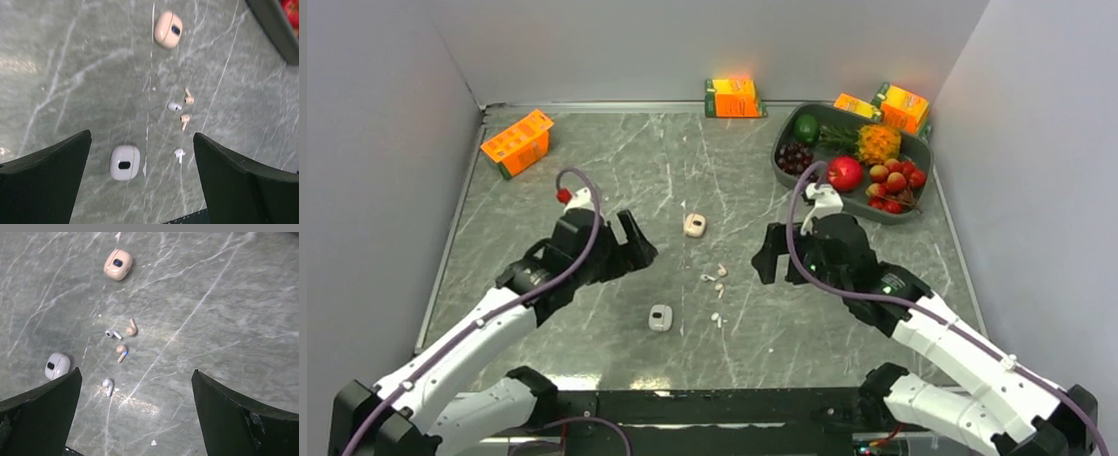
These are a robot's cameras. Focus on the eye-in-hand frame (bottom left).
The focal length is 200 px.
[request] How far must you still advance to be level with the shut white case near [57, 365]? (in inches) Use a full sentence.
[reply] The forward distance from the fingertips along the tool axis to the shut white case near [57, 365] is 5.0 inches.
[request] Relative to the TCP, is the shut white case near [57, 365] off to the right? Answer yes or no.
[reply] No.
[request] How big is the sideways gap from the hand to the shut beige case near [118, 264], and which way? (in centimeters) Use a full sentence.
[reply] To line the gripper up with the shut beige case near [118, 264], it needs to move 4.1 centimeters to the left.
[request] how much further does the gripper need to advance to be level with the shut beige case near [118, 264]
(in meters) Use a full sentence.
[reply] Measured along the approach axis, the fingertips are short of the shut beige case near [118, 264] by 0.256 meters.
